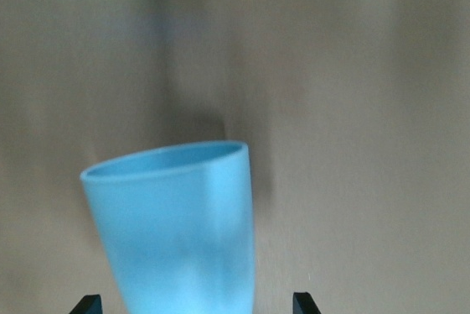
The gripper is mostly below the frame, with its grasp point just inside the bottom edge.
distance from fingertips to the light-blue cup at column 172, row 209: 2.2 in.
